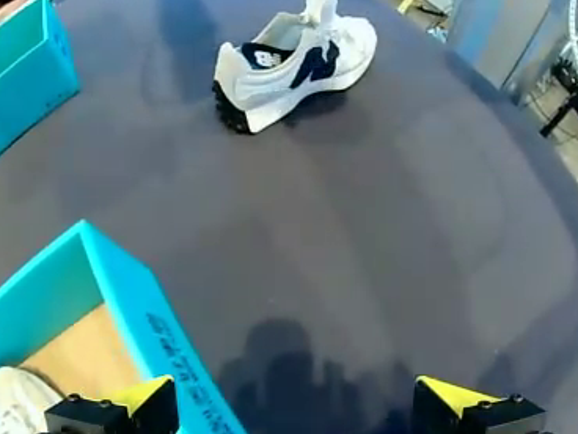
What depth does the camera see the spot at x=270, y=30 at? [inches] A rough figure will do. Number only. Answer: 16
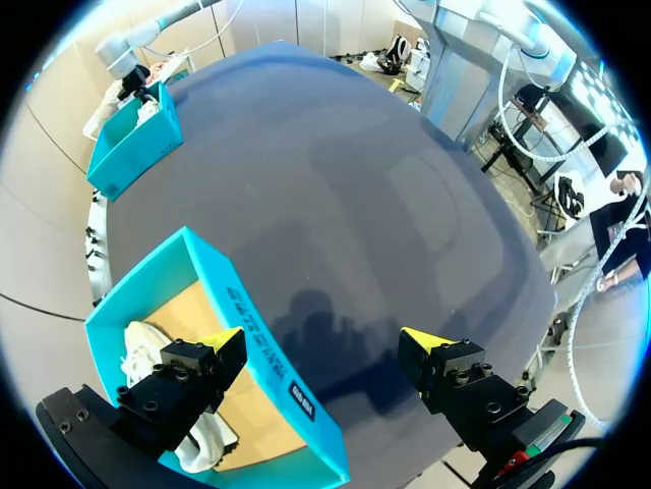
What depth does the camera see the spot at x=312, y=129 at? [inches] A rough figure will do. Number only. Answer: 18
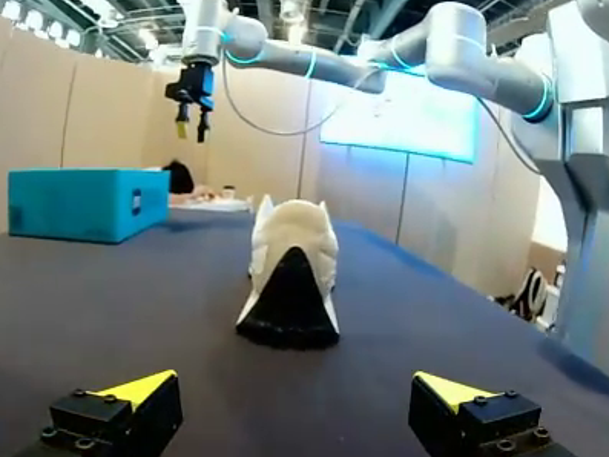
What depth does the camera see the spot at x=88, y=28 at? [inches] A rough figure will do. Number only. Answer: 153
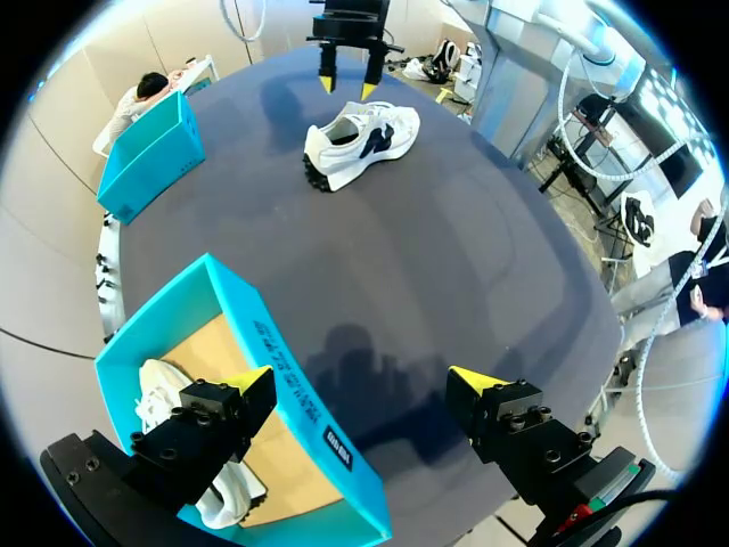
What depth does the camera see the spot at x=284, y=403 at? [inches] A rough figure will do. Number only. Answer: 7
